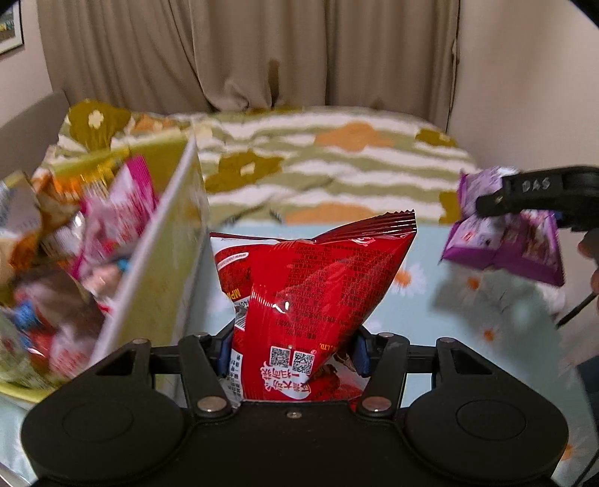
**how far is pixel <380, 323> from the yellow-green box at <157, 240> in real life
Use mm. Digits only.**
214

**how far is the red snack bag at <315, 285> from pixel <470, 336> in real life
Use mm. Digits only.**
225

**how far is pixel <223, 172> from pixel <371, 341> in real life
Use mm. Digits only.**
772

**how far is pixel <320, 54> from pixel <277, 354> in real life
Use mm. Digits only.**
1290

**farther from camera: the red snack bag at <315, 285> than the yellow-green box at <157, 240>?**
no

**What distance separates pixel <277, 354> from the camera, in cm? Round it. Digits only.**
11

